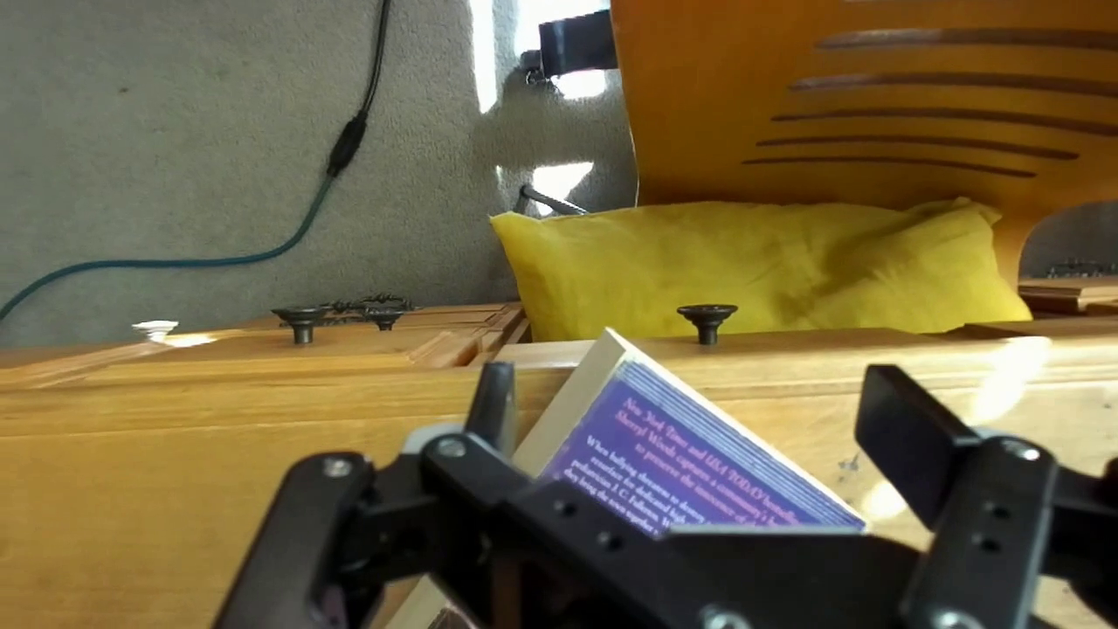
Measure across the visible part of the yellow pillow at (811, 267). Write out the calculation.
Actual size: about 38.6 cm
Opposite edges: (514, 273), (997, 264)
Size in pixels = sqrt((997 - 514)^2 + (273 - 264)^2) = 483 px
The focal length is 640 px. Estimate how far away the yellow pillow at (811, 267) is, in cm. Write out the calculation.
Depth = focal length * actual size / size in pixels = 640 * 38.6 / 483 = 51.1 cm
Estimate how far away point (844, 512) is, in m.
0.22
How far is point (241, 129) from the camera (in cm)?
96.7
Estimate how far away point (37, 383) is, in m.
0.27
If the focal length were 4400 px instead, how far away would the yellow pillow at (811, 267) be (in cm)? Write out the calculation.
Depth = focal length * actual size / size in pixels = 4400 * 38.6 / 483 = 351.6 cm
